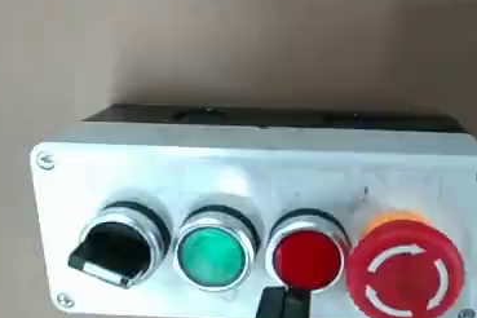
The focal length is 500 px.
In reality, the green button is 23 millimetres wide.
